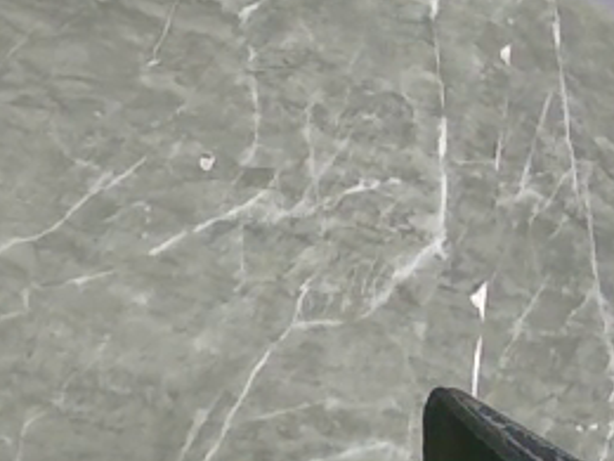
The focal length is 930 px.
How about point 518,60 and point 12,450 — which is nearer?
point 12,450

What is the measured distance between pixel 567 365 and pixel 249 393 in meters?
0.204

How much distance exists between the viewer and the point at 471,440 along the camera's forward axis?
12.6cm

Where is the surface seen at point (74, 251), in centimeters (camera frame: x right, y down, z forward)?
(-11.6, 1.1, 45.1)

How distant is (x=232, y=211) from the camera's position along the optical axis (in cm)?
50.2

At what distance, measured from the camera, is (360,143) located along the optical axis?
56.4cm

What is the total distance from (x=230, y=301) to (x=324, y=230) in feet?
0.253

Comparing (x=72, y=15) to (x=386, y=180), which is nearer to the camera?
(x=72, y=15)

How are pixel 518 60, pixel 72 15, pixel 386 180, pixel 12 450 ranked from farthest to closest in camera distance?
pixel 518 60 → pixel 386 180 → pixel 72 15 → pixel 12 450

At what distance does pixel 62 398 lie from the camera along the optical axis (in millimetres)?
414

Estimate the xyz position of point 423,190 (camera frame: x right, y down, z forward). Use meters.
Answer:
(0.068, -0.023, 0.568)

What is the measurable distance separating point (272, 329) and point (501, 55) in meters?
0.284

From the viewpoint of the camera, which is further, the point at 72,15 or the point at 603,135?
the point at 603,135

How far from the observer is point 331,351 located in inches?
19.23

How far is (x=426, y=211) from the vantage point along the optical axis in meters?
0.561

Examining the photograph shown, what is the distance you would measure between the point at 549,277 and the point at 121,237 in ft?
0.872

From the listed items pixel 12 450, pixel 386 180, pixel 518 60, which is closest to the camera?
pixel 12 450

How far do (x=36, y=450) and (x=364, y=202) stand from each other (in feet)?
0.787

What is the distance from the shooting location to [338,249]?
521 millimetres

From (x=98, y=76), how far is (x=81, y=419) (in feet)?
0.638

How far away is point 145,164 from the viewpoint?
1.614 feet

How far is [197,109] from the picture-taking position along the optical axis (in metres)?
0.524

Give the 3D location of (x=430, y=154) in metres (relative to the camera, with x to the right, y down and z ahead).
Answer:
(0.074, -0.045, 0.583)
